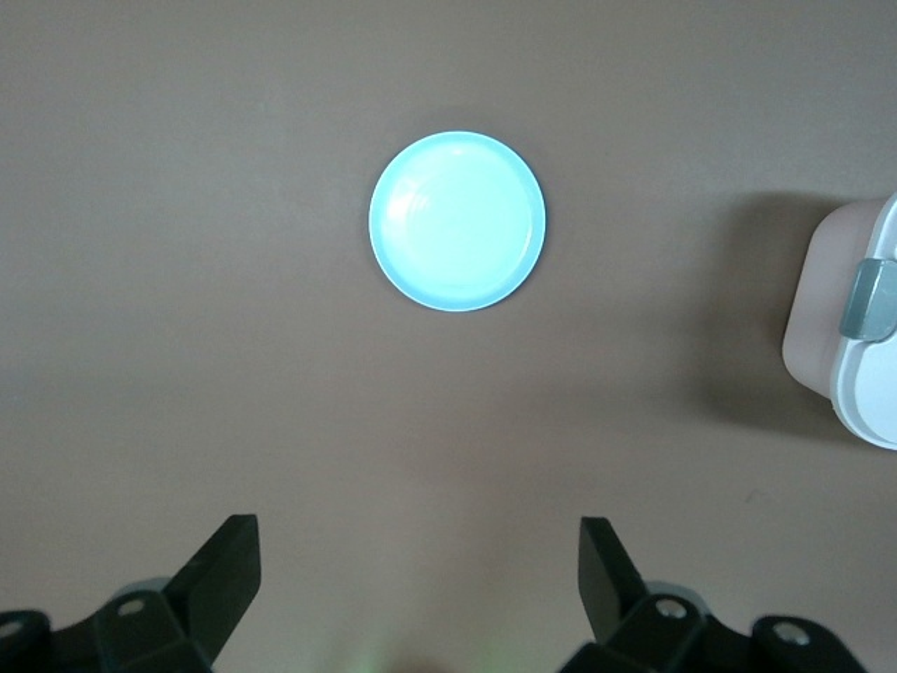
What's the distance to the blue plate from the camera position in centimetres?
About 57.8 centimetres
how wide is the blue plate, more than 8 centimetres? (Y/N)
Y
